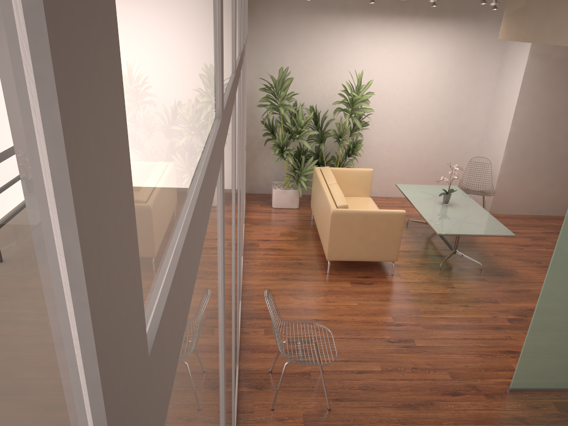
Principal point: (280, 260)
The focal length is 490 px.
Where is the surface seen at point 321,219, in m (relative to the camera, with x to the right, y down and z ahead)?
(0.52, -0.52, 6.23)

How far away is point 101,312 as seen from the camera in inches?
9.3

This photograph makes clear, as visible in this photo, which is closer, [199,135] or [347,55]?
[199,135]

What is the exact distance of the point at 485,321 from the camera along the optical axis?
5.05 m

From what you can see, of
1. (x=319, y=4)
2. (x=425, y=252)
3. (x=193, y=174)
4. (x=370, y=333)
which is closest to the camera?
(x=193, y=174)

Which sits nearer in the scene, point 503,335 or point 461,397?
point 461,397

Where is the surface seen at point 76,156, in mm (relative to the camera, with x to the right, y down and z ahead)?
(-83, -42, 200)

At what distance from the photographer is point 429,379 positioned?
419 centimetres

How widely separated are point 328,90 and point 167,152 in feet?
25.2

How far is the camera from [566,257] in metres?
3.55

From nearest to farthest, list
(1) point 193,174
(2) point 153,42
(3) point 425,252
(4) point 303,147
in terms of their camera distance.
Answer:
(2) point 153,42
(1) point 193,174
(3) point 425,252
(4) point 303,147

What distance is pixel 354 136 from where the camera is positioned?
7.46 metres

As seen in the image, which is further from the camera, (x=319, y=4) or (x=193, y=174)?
(x=319, y=4)

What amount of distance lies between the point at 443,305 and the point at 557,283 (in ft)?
5.59

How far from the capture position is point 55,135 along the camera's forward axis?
0.19 metres

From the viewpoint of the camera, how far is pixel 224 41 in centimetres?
138

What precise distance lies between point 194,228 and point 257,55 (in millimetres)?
7395

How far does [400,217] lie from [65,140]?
5602 millimetres

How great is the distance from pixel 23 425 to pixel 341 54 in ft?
26.2

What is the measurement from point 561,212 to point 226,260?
797cm

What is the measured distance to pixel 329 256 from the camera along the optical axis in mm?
5748

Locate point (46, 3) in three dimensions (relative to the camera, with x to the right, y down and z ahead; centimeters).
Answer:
(-8, -9, 17)

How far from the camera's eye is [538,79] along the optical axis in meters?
7.05
